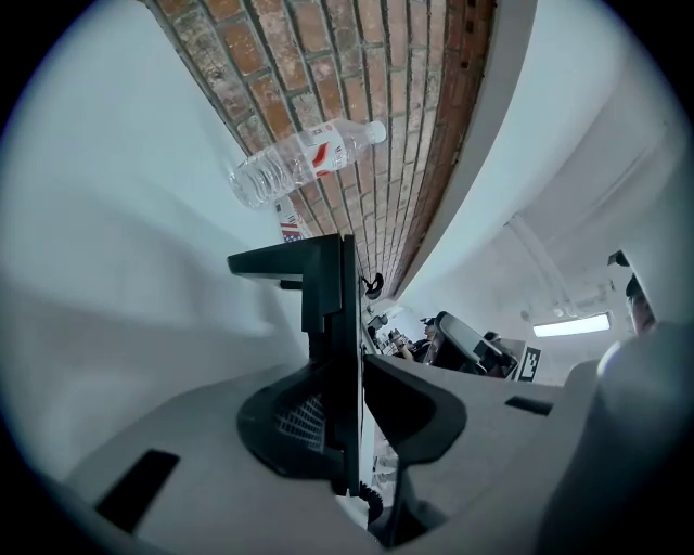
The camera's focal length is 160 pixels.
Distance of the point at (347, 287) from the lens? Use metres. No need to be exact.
roughly 0.10 m
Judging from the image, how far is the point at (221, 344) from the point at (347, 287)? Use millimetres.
roughly 86 mm
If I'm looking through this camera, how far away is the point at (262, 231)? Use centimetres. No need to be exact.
roughly 23 cm
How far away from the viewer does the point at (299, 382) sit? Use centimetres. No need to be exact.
roughly 6 cm
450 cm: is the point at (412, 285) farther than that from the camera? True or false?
false
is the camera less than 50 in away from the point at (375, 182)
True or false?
true
